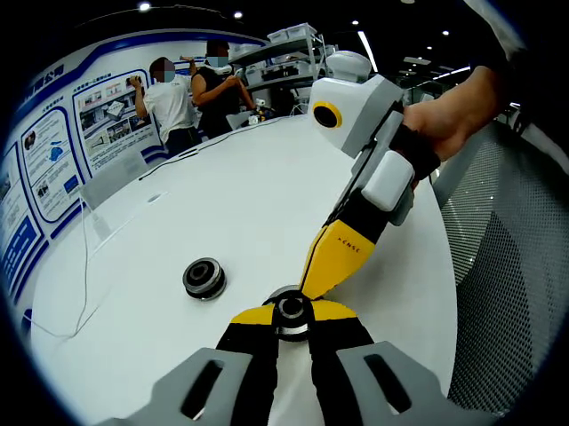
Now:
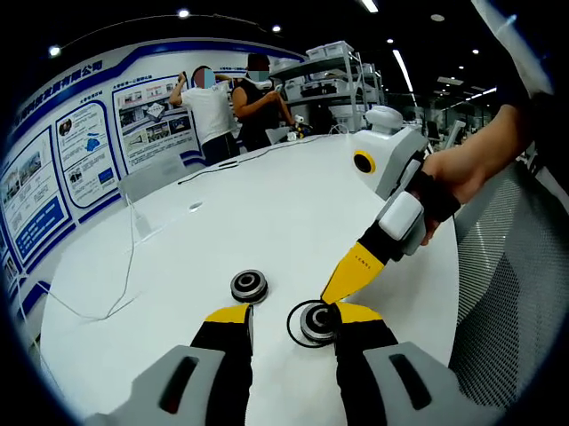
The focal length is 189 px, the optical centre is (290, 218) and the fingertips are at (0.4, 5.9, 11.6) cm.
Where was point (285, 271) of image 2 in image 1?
[245, 256]
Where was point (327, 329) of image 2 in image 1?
[302, 321]
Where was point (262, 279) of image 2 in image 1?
[217, 268]
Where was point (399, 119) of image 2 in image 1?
[368, 66]
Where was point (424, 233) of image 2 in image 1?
[411, 199]
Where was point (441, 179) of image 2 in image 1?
[424, 135]
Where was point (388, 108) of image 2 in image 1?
[353, 53]
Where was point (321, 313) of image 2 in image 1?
[295, 303]
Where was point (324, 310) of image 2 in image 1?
[298, 299]
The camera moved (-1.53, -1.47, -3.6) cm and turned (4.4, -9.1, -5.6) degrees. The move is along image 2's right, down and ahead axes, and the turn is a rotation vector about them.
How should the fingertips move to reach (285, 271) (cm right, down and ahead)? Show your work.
Same point in image 1: (245, 256)
Lens distortion: too large to triangulate
Estimated depth: about 23.4 cm
Right of the camera = (x - centre x) * depth / focal length = (285 - 290) * 23.4 / 189 = -0.6 cm
Down from the camera = (y - centre y) * depth / focal length = (271 - 218) * 23.4 / 189 = 6.6 cm
From the fingertips = (right, down, depth) - fingertips = (-0.6, 6.6, 23.4) - (0.4, 5.9, 11.6) = (-1.0, 0.7, 11.8) cm
Between the fingers? no
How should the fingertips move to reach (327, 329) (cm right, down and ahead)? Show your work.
Same point in image 1: (302, 321)
Lens distortion: too large to triangulate
Estimated depth: about 13.7 cm
Right of the camera: about 3.1 cm
Down from the camera: about 9.4 cm
From the fingertips = (right, down, depth) - fingertips = (3.1, 9.4, 13.7) - (0.4, 5.9, 11.6) = (2.7, 3.5, 2.1) cm
Between the fingers? no
